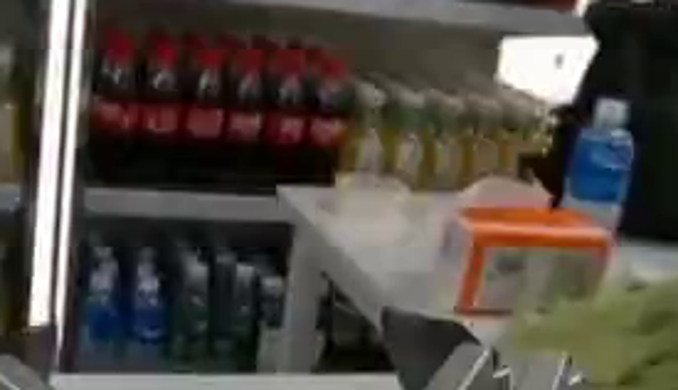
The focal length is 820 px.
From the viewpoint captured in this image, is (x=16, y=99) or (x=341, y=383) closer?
(x=341, y=383)

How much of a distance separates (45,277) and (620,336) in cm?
80.7

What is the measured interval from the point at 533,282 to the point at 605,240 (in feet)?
0.265

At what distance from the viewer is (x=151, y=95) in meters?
1.284

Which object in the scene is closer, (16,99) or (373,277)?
(373,277)

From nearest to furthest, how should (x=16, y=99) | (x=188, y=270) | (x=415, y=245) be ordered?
(x=415, y=245)
(x=16, y=99)
(x=188, y=270)

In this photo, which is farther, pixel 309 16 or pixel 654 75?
pixel 309 16

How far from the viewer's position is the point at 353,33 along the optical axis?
1.721m

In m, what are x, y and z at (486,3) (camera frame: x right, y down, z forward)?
(0.249, -0.330, 1.455)

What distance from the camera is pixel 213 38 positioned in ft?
5.071

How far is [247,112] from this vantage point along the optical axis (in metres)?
1.338

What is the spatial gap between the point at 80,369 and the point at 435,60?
995mm

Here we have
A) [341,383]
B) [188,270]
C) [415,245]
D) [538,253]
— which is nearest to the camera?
[341,383]

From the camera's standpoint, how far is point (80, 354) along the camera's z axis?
50.68 inches

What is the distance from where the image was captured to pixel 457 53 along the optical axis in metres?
1.829

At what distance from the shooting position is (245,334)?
1413 millimetres

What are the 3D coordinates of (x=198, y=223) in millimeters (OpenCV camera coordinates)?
(-270, 54, 1537)

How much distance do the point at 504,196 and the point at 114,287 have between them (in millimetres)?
717

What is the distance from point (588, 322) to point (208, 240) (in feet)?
3.030

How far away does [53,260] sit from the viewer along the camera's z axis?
116.1 cm

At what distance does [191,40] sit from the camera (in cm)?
136.7

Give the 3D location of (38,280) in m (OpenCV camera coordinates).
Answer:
(-0.448, 0.128, 1.168)

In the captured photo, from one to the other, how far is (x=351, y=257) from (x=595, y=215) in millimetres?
276
